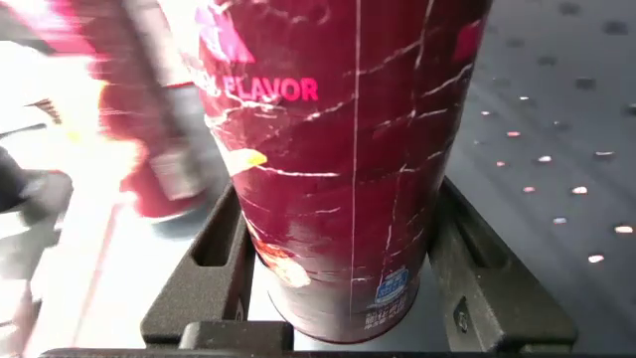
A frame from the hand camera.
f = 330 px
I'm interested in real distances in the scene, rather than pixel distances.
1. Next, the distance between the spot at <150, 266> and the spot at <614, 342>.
0.276 m.
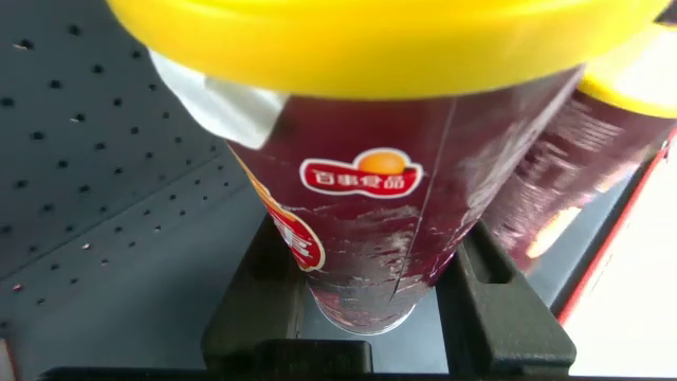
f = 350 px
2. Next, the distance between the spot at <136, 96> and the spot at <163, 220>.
0.116 m.
